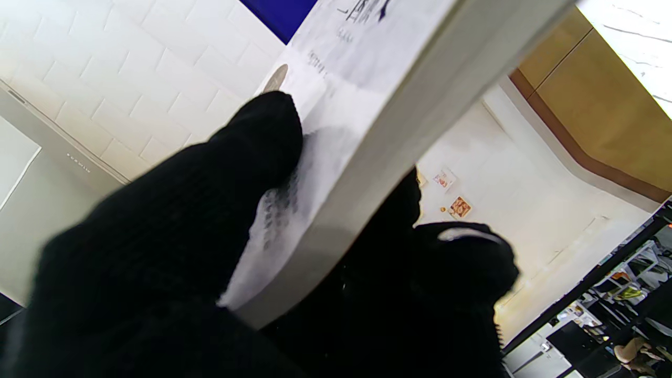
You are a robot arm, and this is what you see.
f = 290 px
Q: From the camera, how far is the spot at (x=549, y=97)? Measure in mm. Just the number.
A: 582
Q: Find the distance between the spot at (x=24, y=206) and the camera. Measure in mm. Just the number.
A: 606
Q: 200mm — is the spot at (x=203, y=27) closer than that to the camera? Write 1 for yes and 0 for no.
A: 0
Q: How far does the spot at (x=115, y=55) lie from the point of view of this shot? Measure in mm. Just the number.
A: 539
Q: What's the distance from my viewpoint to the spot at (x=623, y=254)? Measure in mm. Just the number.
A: 576
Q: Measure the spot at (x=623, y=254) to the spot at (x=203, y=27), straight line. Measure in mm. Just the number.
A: 937
